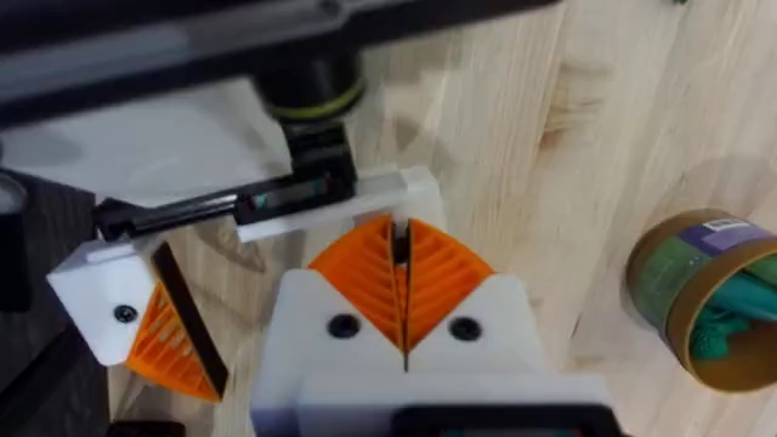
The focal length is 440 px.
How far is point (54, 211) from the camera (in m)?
1.24
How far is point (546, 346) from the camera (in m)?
0.46
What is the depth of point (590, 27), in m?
0.35
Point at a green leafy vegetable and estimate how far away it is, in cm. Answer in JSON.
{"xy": [732, 318], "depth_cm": 38.1}
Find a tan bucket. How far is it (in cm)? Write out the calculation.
Position in the image: (674, 285)
Edges: (700, 210), (700, 381)
Span in pixels = 381 - 210 = 171 px
Actual span ≈ 15.1 cm
Depth = focal length · actual span / span in pixels = 440 · 15.1 / 171 = 38.9 cm
